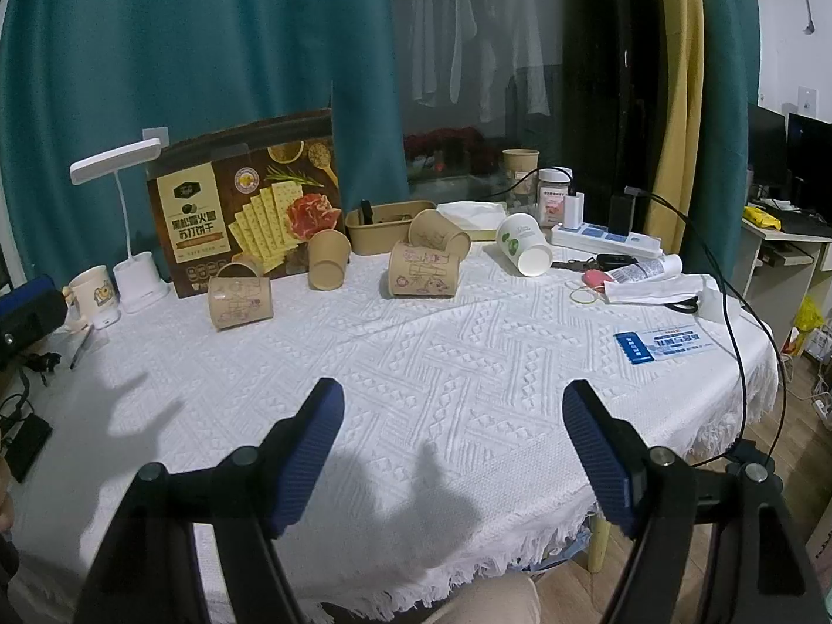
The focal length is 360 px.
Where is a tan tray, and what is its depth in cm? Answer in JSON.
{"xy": [369, 239], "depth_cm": 60.1}
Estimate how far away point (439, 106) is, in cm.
103.4
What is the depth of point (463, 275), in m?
0.524
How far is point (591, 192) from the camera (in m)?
1.154
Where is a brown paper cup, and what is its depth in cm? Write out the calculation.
Pixel: (417, 271)
Edges: (389, 268), (458, 272)
Size in the image = √((458 − 389)² + (272 − 268)²) = 69 px
True size ≈ 8.6 cm
Distance from the camera = focal length × true size / size in the image = 360 × 8.6 / 69 = 44.9 cm
